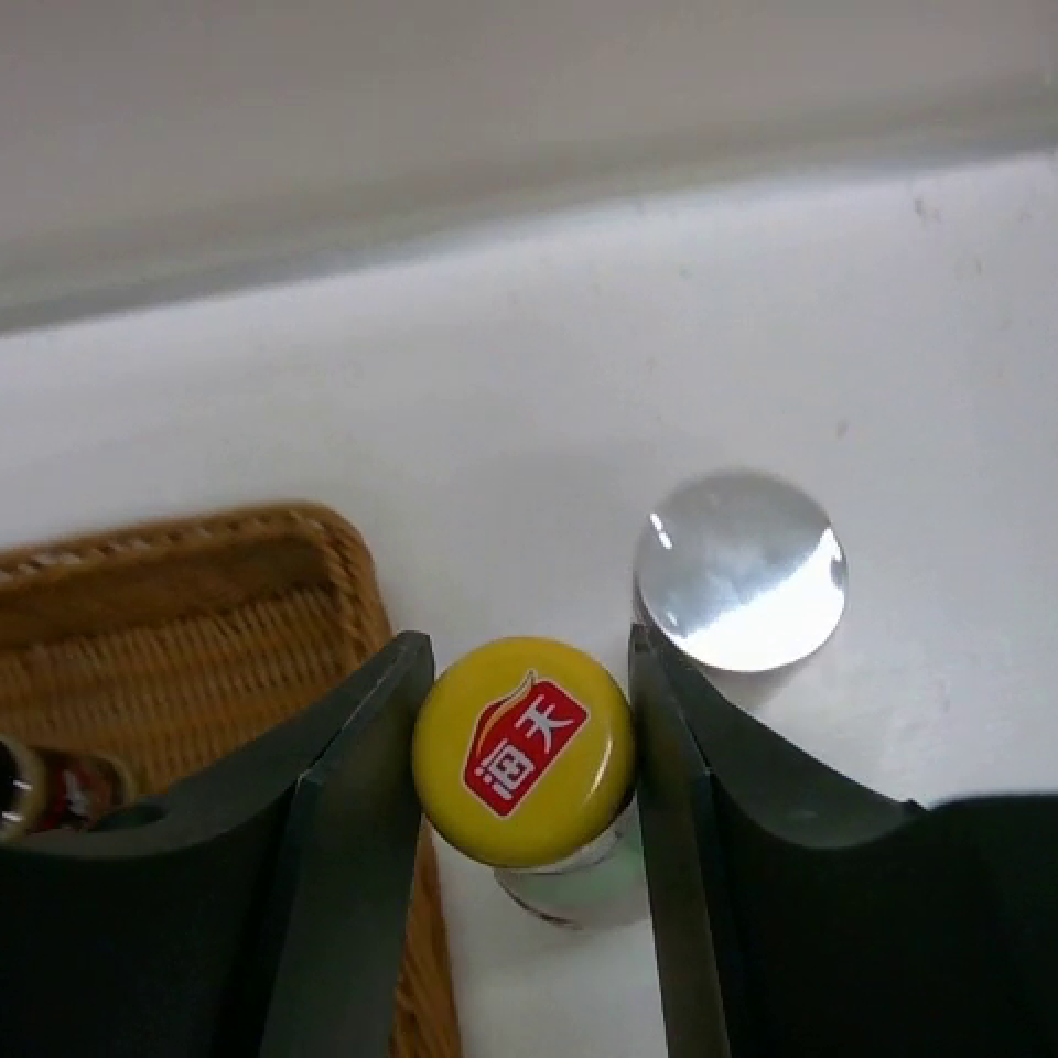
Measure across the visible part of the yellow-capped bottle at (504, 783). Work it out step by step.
Actual span ≈ 2.9 cm
Edge pixels: (416, 789), (634, 776)
Apparent span = √((634 − 416)² + (789 − 776)²) = 218 px
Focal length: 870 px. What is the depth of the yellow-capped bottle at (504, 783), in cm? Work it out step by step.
Distance = focal length × actual span / apparent span = 870 × 2.9 / 218 = 11.6 cm
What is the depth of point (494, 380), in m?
0.434
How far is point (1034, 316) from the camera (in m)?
0.428
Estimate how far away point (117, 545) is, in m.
0.350
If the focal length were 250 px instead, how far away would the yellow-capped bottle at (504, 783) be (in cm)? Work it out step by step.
Distance = focal length × actual span / apparent span = 250 × 2.9 / 218 = 3.3 cm
